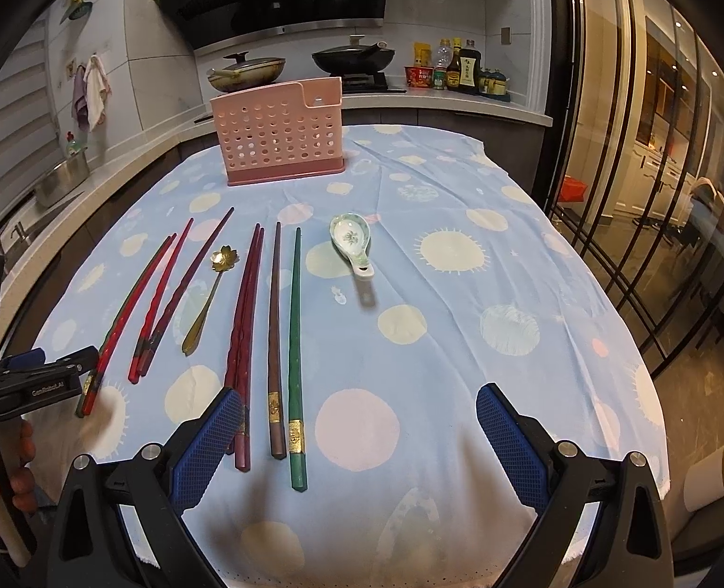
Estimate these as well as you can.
Query: Camera distance of the surface at 169,407?
A. 0.46 meters
B. 0.22 meters
C. 0.15 meters
D. 0.32 meters
Result: C.
Query: Could you work out the distance between the surface at 247,450 and the surface at 140,293?
A. 0.11 meters
B. 0.21 meters
Result: B.
Query: Need depth of the surface at 141,485 from the camera.
A. 0.03 meters
B. 0.05 meters
Result: B.
